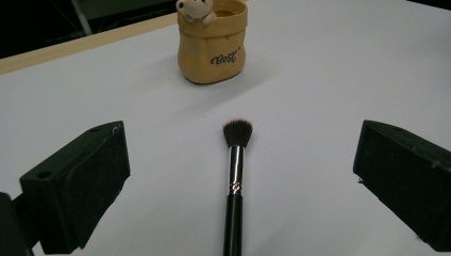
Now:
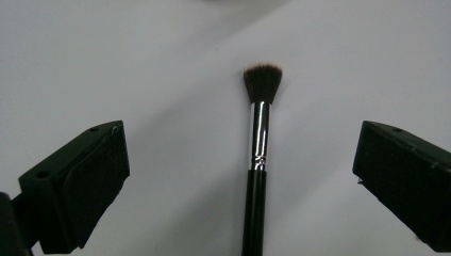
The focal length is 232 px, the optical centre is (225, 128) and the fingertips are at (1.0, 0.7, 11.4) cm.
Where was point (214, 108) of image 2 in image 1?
[199, 154]
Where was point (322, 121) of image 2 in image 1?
[289, 159]
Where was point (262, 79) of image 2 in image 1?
[236, 128]
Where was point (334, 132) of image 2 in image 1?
[299, 167]
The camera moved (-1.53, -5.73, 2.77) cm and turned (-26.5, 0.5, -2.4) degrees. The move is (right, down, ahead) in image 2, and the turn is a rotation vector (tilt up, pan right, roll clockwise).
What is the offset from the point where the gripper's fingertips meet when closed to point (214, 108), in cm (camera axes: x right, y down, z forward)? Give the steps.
In image 1: (199, 154)
Lens distortion: small
Without the rotation = (199, 154) rotated by (26.5, -0.5, 2.4) degrees = (197, 42)
Parallax in y = 42 - 108 = -66 px
Pixels from centre = 42 - 128 = -86 px
Depth = (focal length * move down - pixels from centre * move ahead) / parallax = (232 * (-5.73) - (-86) * 2.77) / (-66) = (-1329.36 - (-238.22)) / (-66) = -1091.14 / (-66) = 16.5 cm
Right of the camera = (x - centre x) * depth / focal length = (214 - 225) * 16.5 / 232 = -0.8 cm
Down from the camera = (y - centre y) * depth / focal length = (108 - 128) * 16.5 / 232 = -1.4 cm
From the fingertips = (right, down, depth) - fingertips = (-0.8, -1.4, 16.5) - (1.0, 0.7, 11.4) = (-1.8, -2.1, 5.1) cm
Is that point where the fingertips would close? no
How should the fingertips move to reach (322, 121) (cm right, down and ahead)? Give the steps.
In image 1: (289, 159)
Lens distortion: small
Without the rotation = (289, 159) rotated by (26.5, -0.5, 2.4) degrees = (291, 52)
Parallax in y = 52 - 121 = -69 px
Pixels from centre = 52 - 128 = -76 px
Depth = (focal length * move down - pixels from centre * move ahead) / parallax = (232 * (-5.73) - (-76) * 2.77) / (-69) = (-1329.36 - (-210.52)) / (-69) = -1118.84 / (-69) = 16.2 cm
Right of the camera = (x - centre x) * depth / focal length = (322 - 225) * 16.2 / 232 = 6.8 cm
Down from the camera = (y - centre y) * depth / focal length = (121 - 128) * 16.2 / 232 = -0.5 cm
From the fingertips = (right, down, depth) - fingertips = (6.8, -0.5, 16.2) - (1.0, 0.7, 11.4) = (5.8, -1.2, 4.8) cm
Is that point where the fingertips would close? no
